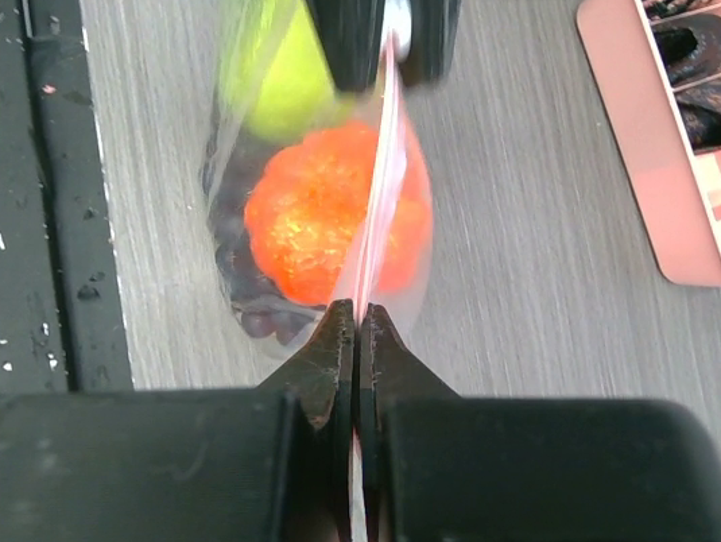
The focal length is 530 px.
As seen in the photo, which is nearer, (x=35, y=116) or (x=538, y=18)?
(x=35, y=116)

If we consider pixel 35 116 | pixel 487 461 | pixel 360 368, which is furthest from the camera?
pixel 35 116

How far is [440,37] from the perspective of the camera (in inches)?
4.42

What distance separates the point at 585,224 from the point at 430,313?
6.84 inches

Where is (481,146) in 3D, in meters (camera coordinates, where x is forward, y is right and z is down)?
(0.463, 0.108, -0.111)

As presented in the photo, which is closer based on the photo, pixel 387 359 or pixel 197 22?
pixel 387 359

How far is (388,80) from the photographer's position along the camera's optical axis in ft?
0.392

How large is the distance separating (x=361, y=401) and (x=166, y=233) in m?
0.353

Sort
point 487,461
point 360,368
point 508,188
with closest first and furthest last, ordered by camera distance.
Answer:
1. point 487,461
2. point 360,368
3. point 508,188

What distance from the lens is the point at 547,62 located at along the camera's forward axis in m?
0.482

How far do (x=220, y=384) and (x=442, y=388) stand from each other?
0.349m

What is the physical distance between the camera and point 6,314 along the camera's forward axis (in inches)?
14.71

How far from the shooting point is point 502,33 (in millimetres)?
471

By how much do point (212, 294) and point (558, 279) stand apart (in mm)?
301

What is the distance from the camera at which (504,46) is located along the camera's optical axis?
1.548 feet

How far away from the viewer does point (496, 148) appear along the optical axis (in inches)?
18.35

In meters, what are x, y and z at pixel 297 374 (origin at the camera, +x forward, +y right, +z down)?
(0.094, -0.011, 0.018)

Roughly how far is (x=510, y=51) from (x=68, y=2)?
370 millimetres

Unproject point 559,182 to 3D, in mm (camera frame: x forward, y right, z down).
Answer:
(479, 184, -81)

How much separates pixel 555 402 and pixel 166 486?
0.083 ft

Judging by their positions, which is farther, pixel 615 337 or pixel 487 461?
pixel 615 337

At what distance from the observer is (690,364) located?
0.506 m

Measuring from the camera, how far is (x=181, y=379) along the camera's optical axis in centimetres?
40.1
